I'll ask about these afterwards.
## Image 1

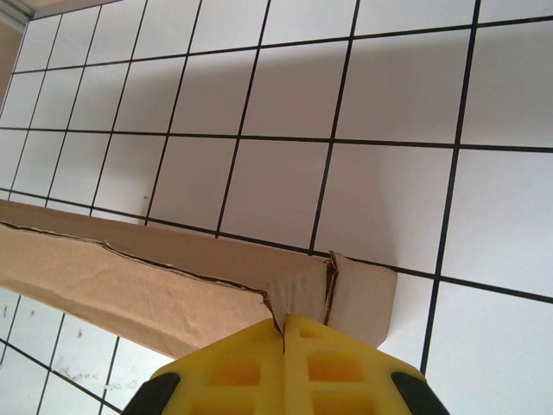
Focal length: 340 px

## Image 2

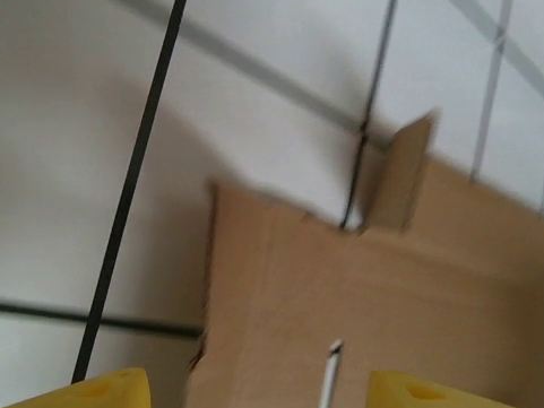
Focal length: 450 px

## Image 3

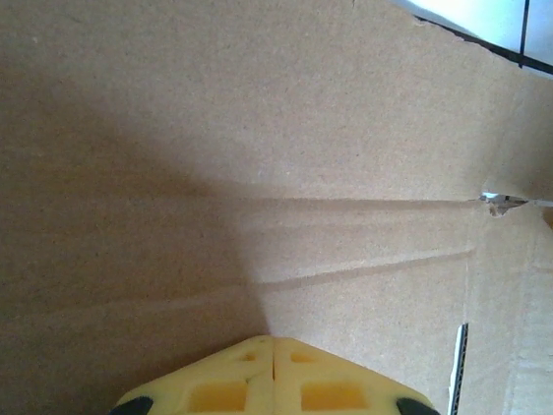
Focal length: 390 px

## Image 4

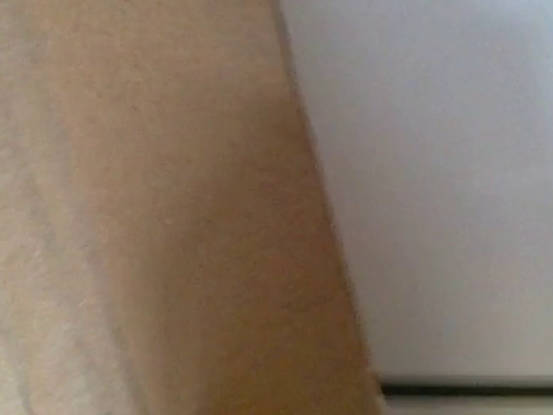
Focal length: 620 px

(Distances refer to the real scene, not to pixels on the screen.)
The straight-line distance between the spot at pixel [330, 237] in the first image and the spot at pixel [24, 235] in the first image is 8in.
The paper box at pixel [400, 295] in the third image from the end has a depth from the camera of 9in.
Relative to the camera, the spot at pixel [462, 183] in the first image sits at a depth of 10in.
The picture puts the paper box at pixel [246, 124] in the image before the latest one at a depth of 3in.
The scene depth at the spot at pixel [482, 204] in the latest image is 4in.
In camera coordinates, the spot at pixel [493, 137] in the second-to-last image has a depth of 6in.
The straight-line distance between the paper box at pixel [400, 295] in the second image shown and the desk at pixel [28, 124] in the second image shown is 7in.
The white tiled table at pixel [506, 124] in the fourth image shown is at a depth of 4in.
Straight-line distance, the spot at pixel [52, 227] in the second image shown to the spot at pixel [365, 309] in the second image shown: 6in.
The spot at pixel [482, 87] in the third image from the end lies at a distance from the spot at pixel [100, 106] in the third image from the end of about 9in.
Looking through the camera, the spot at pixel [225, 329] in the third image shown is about 3in away.
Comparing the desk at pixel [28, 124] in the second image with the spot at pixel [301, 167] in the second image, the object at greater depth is the spot at pixel [301, 167] in the second image.
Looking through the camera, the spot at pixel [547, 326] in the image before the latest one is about 9in away.
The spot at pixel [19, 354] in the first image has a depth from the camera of 17in.
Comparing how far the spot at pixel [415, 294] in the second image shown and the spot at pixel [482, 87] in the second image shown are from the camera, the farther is the spot at pixel [482, 87] in the second image shown.
